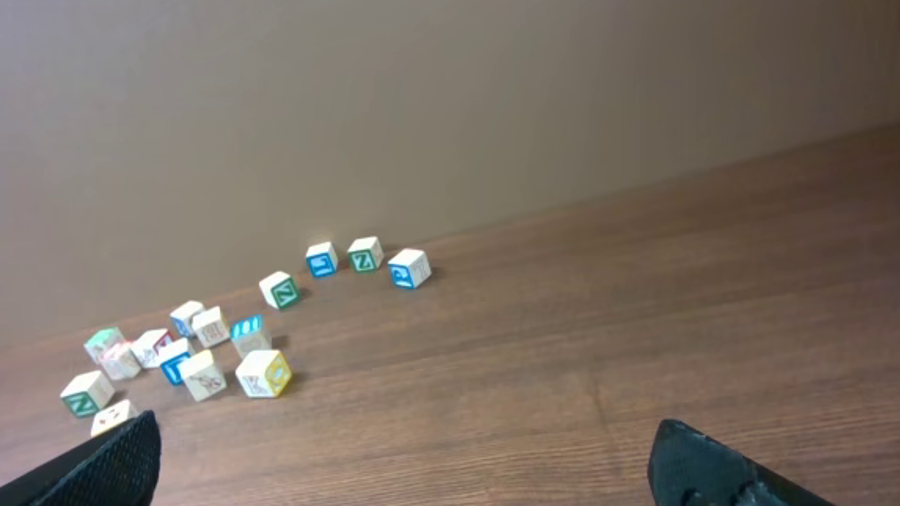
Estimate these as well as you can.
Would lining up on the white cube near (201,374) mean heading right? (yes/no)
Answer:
no
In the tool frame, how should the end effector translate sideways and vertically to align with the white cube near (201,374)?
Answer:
Left: 18.6 centimetres, down: 21.7 centimetres.
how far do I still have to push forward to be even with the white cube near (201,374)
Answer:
Approximately 30.1 centimetres.
